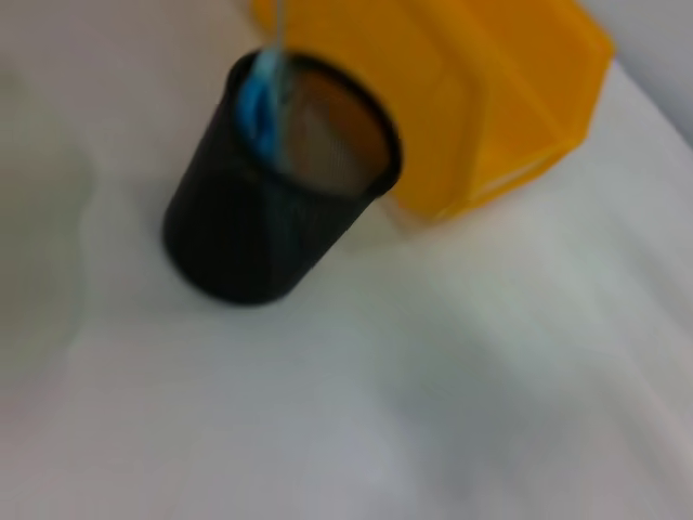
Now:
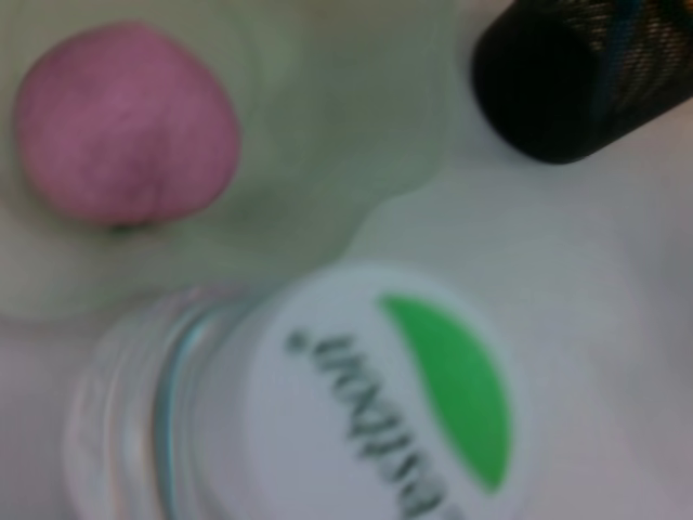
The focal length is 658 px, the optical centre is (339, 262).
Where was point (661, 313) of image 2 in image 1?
[368, 430]
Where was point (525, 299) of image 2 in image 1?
[225, 443]
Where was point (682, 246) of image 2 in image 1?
[383, 363]
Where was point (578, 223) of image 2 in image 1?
[277, 359]
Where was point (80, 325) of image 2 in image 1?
out of view
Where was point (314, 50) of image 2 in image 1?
out of view
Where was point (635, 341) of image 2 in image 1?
[344, 463]
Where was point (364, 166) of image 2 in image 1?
[36, 341]
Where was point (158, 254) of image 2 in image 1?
out of view
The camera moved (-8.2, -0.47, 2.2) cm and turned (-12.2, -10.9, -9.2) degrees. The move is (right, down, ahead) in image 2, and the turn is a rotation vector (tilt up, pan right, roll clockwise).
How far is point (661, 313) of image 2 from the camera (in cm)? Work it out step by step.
Match in image 1: (368, 430)
Lens distortion: small
With the camera's turn undone = (368, 430) rotated by (12.2, 10.9, 9.2) degrees = (477, 301)
Parallax in x = 477 - 661 = -184 px
Pixels from centre = 477 - 339 = 138 px
Depth = (focal length × move right - pixels from centre × move ahead) / parallax = (658 × (-8.2) - 138 × 2.2) / (-184) = (-5395.6 - 303.6) / (-184) = -5699.2 / (-184) = 31.0 cm
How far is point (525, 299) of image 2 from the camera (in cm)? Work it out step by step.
Match in image 1: (225, 443)
Lens distortion: small
With the camera's turn undone = (225, 443) rotated by (12.2, 10.9, 9.2) degrees = (338, 287)
Parallax in x = 338 - 525 = -187 px
Pixels from centre = 338 - 339 = -1 px
Depth = (focal length × move right - pixels from centre × move ahead) / parallax = (658 × (-8.2) - (-1) × 2.2) / (-187) = (-5395.6 - (-2.2)) / (-187) = -5393.4 / (-187) = 28.8 cm
